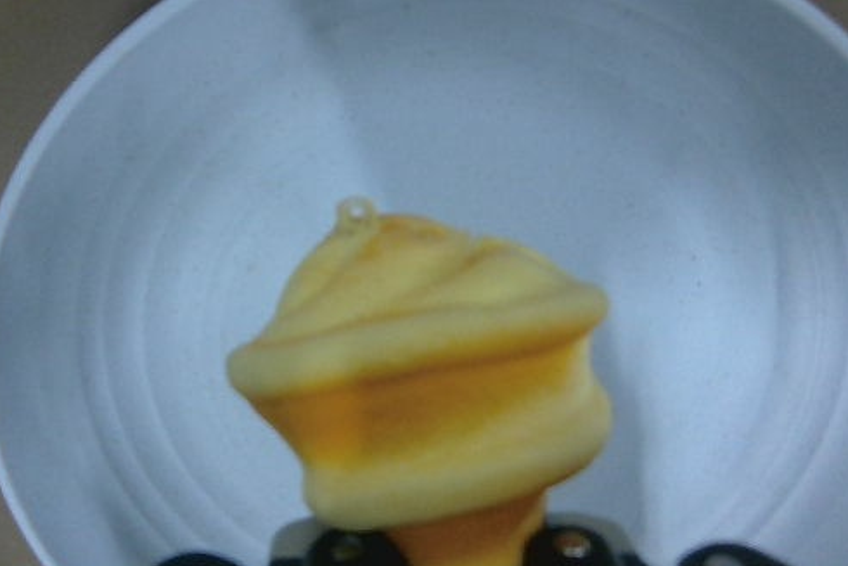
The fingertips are 4 cm off the table.
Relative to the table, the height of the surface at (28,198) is 3 cm.
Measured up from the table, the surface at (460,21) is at 0 cm.
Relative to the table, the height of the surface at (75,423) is 2 cm.
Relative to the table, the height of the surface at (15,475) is 3 cm.
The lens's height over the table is 17 cm.
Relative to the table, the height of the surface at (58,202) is 2 cm.
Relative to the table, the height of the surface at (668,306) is 0 cm.
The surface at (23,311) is 2 cm above the table.
